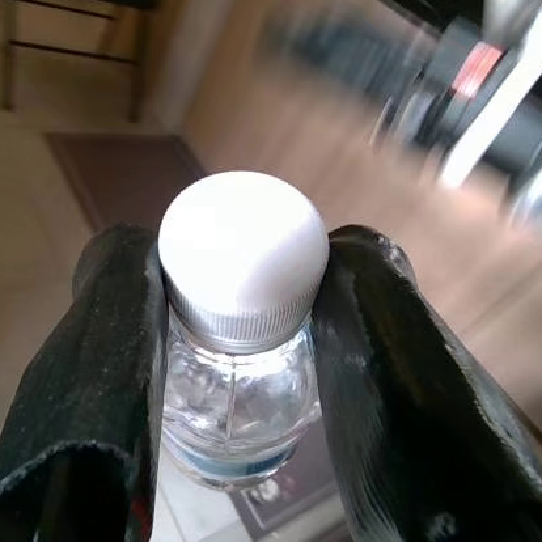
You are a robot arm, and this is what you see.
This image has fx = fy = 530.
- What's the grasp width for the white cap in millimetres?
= 26
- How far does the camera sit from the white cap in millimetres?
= 85
